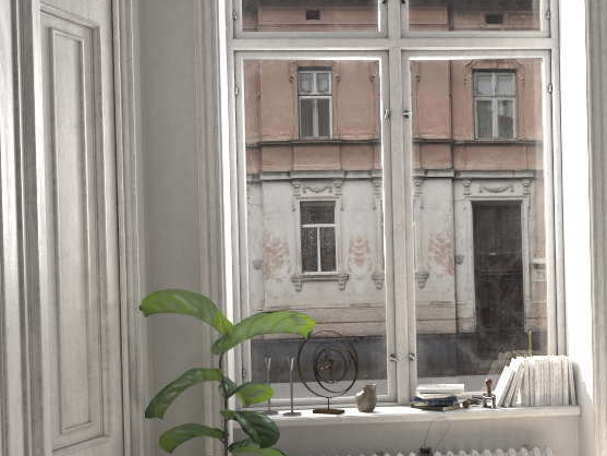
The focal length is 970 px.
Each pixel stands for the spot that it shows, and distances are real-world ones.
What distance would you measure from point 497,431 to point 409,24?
2210 mm

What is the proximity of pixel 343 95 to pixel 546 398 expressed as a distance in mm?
1929

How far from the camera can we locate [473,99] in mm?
5202

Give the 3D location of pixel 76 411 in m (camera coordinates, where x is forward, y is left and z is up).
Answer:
(3.68, 0.85, -0.69)

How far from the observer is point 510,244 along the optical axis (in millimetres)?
5184

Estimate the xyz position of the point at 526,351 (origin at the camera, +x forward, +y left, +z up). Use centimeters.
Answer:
(517, -122, -67)

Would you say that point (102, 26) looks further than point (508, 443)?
No

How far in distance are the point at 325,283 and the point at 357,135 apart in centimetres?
81

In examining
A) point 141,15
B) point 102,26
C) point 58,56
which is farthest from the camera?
point 141,15

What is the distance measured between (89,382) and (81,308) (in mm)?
288

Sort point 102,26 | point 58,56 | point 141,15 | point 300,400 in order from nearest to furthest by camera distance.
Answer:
point 58,56
point 102,26
point 141,15
point 300,400

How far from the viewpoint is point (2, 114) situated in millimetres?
2547

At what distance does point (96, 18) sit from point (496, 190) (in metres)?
2.35

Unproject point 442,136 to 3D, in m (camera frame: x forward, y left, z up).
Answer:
(5.20, -0.75, 0.49)

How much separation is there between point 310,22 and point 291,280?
1379mm

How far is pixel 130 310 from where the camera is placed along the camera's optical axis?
4003mm

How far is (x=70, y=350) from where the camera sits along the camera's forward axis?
366 centimetres

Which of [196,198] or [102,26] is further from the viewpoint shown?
[196,198]

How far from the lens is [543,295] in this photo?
5.18 meters

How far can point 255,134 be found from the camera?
5.19 metres

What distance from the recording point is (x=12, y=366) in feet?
8.37

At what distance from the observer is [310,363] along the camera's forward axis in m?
5.15
